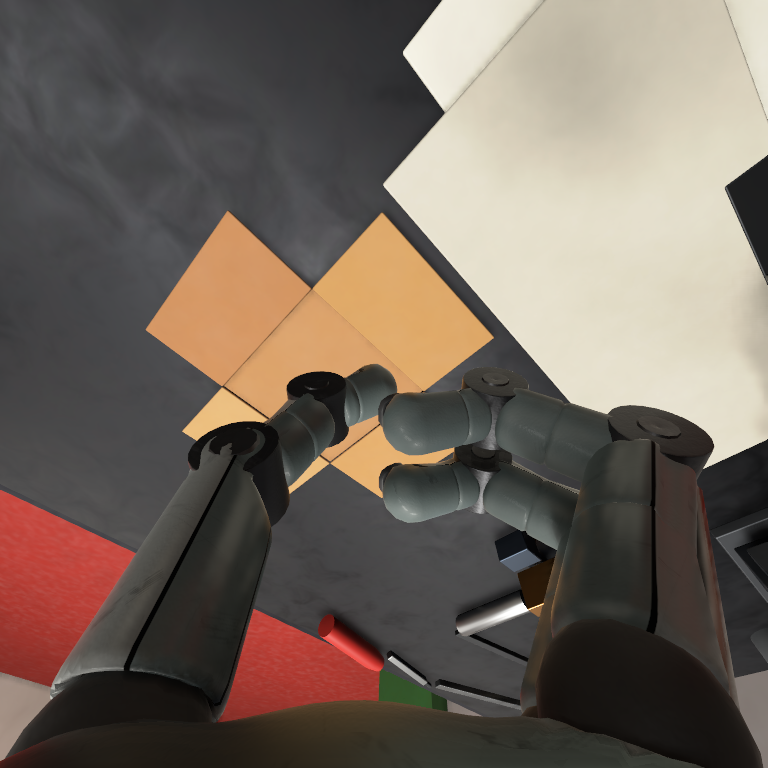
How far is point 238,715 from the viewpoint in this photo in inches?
139.87

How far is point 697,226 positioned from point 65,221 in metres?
0.577

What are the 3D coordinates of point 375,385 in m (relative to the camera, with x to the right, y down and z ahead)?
(-0.003, 0.000, 0.116)

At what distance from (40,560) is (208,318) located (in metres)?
2.898

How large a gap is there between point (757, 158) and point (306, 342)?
1.378ft

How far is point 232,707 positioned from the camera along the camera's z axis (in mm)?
3438

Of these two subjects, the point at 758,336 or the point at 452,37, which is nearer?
the point at 452,37

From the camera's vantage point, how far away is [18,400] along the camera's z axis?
0.451 meters

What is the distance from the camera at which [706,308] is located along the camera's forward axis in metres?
0.346

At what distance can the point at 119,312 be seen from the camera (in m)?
0.382

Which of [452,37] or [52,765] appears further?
[452,37]

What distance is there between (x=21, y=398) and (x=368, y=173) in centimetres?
51.1

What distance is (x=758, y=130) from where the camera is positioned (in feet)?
0.892

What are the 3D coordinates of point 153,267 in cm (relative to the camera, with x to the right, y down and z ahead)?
(-23.2, -11.7, 35.5)

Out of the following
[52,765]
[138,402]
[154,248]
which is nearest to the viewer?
[52,765]

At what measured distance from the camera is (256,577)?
6.3cm

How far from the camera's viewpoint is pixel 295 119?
11.31 inches

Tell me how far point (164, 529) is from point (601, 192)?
37.3 centimetres

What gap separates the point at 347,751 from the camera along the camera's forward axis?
2.8cm

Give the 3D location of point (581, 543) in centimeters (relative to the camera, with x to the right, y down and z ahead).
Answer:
(2.9, 2.3, 5.2)

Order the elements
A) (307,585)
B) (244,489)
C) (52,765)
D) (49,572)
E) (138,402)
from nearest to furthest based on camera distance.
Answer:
(52,765), (244,489), (138,402), (307,585), (49,572)

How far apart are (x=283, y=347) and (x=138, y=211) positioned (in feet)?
0.588

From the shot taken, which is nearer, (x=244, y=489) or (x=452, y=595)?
(x=244, y=489)
